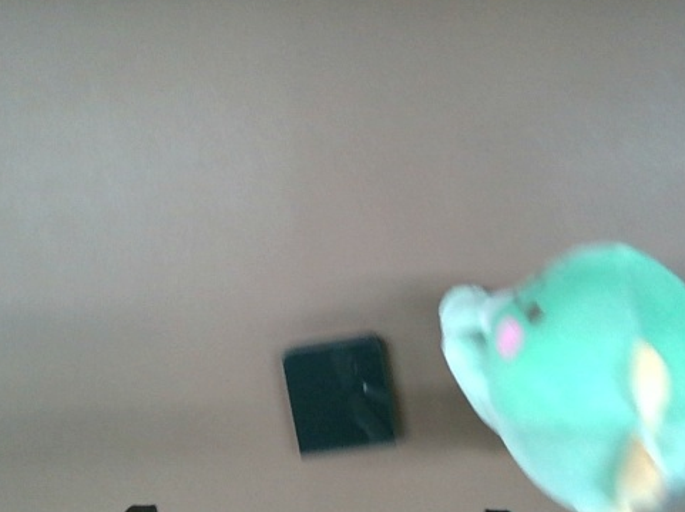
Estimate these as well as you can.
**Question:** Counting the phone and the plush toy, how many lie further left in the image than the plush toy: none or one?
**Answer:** One.

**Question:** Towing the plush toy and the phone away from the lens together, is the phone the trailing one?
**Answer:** No.

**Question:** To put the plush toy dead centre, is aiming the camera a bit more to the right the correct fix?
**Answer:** Yes.

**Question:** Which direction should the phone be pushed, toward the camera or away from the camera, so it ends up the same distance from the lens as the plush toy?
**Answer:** Toward the camera.

